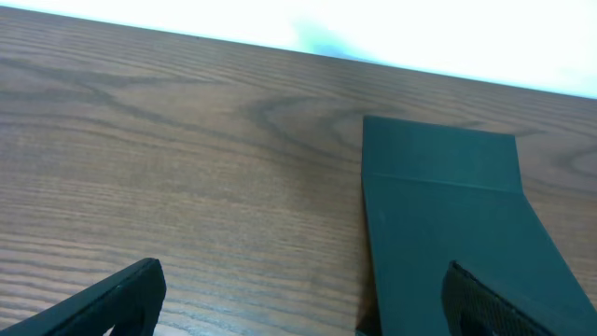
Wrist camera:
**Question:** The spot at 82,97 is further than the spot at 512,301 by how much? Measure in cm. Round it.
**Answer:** 29 cm

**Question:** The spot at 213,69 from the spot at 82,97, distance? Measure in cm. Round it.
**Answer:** 16 cm

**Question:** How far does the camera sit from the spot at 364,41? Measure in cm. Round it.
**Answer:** 40 cm

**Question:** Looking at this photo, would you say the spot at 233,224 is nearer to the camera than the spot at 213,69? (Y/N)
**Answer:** Y

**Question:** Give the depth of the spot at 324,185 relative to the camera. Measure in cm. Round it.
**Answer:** 35 cm

